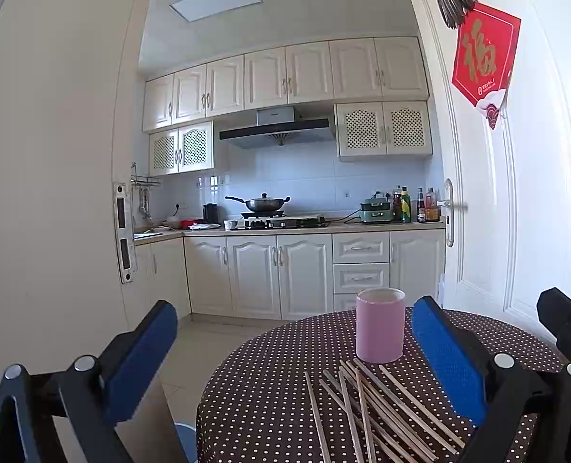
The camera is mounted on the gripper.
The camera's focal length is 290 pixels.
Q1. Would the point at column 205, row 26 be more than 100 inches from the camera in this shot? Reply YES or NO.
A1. NO

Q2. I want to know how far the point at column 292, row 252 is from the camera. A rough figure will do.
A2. It's roughly 216 centimetres from the lens.

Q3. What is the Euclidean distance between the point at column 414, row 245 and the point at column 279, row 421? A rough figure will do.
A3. Estimated: 187 centimetres.

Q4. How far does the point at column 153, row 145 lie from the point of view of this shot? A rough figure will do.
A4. That's 268 centimetres.

